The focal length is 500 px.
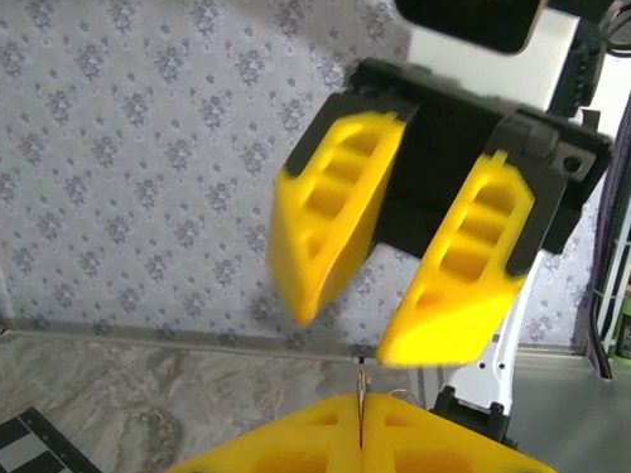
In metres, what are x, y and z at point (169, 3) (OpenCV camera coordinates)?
(-0.196, -0.315, 0.682)

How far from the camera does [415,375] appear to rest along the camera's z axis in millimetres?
731

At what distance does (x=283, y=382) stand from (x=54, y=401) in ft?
1.006

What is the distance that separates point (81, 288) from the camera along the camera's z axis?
2.906 feet

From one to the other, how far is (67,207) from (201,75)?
321mm

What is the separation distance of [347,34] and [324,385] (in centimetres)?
49.0

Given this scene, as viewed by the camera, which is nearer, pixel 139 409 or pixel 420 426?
pixel 420 426

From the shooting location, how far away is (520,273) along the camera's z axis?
0.121 m

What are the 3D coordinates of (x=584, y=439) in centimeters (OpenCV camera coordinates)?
(34.7, 26.2, 60.7)

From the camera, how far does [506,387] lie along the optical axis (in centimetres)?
44.6

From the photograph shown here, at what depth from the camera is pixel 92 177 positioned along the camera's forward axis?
0.799 m

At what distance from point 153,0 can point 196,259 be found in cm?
38.6

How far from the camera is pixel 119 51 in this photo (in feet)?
2.351

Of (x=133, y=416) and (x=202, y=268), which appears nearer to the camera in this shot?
(x=133, y=416)

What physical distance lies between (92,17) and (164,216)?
0.299m

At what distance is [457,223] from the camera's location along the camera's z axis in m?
0.129

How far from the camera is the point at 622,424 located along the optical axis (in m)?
0.628

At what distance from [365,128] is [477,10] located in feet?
0.147

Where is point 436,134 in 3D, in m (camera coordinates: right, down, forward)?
(0.041, -0.035, 0.165)

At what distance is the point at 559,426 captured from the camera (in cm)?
63.0

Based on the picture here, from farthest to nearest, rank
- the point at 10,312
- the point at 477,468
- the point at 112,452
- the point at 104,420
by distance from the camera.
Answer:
1. the point at 10,312
2. the point at 104,420
3. the point at 112,452
4. the point at 477,468

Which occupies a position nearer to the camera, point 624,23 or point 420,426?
point 420,426

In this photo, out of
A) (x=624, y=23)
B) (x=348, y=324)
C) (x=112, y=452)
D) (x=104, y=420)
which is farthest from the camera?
(x=348, y=324)
